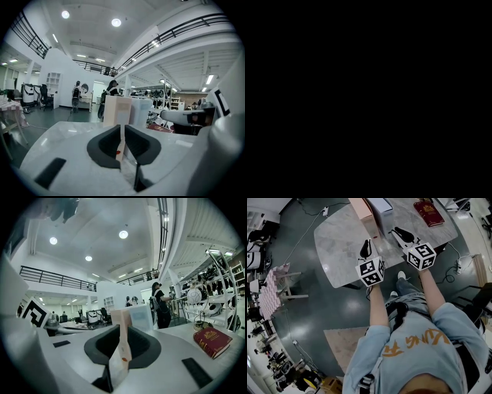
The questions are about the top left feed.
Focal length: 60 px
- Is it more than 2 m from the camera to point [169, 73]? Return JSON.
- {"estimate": true}
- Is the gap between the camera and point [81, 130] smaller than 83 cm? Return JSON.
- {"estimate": true}
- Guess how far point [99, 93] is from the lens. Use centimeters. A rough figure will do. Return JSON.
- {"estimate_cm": 559}
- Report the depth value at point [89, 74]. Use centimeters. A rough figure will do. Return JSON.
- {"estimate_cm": 315}
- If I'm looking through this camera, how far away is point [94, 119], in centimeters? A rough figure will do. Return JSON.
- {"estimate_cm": 216}
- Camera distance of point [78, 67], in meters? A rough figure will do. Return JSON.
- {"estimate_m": 2.73}
